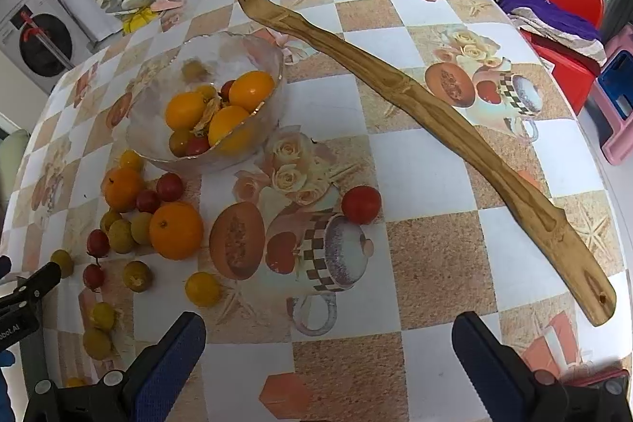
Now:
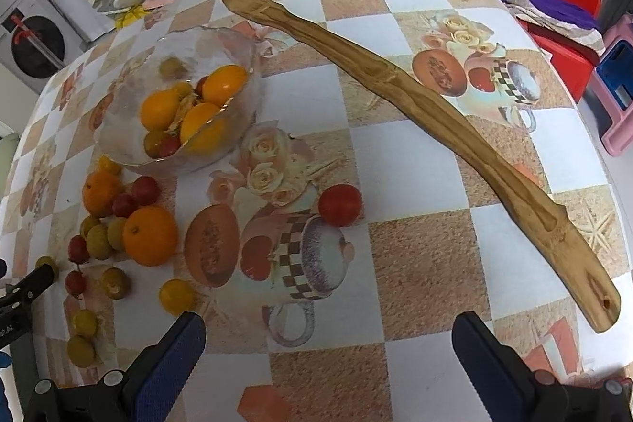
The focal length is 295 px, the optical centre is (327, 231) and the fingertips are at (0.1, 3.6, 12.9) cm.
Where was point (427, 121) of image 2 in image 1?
[439, 130]
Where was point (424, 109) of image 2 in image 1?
[437, 119]
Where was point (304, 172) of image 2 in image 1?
[326, 174]
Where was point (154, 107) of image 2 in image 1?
[179, 108]
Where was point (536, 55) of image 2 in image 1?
[539, 69]
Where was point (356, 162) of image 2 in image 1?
[375, 166]
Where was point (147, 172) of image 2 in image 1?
[174, 169]
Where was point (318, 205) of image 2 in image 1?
[341, 205]
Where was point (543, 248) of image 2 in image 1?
[544, 247]
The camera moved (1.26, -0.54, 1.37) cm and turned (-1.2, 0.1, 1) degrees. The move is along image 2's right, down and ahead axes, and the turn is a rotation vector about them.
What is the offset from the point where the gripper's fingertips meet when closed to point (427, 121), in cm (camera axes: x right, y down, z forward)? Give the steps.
In image 1: (439, 130)
Lens distortion: too large to triangulate
Depth ≈ 16.5 cm
Right of the camera ≈ 6.2 cm
Down from the camera ≈ -6.7 cm
Offset = (right, down, depth) - fingertips = (6.2, -6.7, 16.5) - (0.1, 3.6, 12.9) = (6.1, -10.3, 3.6) cm
Between the fingers? no
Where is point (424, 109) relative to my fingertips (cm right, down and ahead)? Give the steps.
In image 1: (437, 119)
Lens distortion: too large to triangulate
Depth ≈ 16.8 cm
Right of the camera ≈ 6.2 cm
Down from the camera ≈ -7.7 cm
Offset = (right, down, depth) - fingertips = (6.2, -7.7, 16.8) - (0.1, 3.6, 12.9) = (6.1, -11.3, 3.9) cm
Between the fingers? no
